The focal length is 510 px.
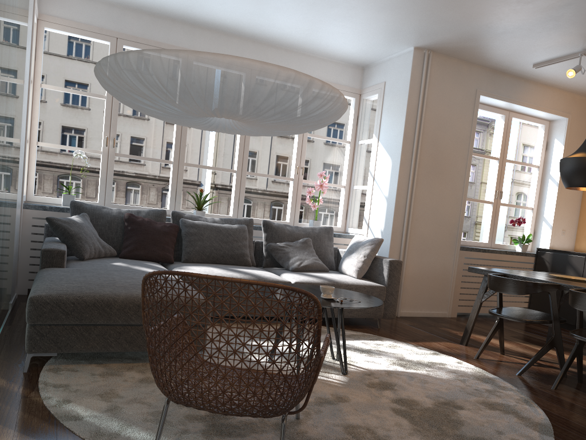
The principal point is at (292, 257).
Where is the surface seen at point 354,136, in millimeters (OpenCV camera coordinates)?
(737, -1461, 6064)

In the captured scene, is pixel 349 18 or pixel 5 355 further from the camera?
pixel 349 18

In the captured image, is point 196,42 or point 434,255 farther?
point 434,255

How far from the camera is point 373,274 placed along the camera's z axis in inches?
191

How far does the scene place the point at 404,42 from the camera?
5.05 meters

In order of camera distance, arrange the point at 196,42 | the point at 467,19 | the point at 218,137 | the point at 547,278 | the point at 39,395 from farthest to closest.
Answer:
the point at 218,137, the point at 196,42, the point at 467,19, the point at 547,278, the point at 39,395

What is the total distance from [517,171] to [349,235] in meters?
47.7

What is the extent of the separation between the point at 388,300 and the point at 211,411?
122 inches

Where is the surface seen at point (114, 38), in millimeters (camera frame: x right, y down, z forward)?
(-1714, -2108, 4867)

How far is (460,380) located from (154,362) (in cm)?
215

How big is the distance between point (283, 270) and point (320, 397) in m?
2.19

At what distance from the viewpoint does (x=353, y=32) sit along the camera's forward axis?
4.94 m

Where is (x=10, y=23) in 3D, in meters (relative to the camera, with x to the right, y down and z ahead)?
(-1.53, -1.27, 2.74)

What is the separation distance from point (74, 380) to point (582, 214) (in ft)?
20.5

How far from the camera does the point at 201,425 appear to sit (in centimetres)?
218

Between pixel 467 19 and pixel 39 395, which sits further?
pixel 467 19

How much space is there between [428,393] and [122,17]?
14.4 feet

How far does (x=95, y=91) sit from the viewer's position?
183 feet

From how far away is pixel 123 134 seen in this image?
5663 centimetres

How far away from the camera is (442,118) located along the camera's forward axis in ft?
17.7

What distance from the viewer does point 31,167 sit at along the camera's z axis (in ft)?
15.4

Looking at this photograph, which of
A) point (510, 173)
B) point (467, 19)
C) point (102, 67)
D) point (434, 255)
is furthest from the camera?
point (510, 173)

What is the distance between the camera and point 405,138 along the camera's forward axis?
17.2 ft
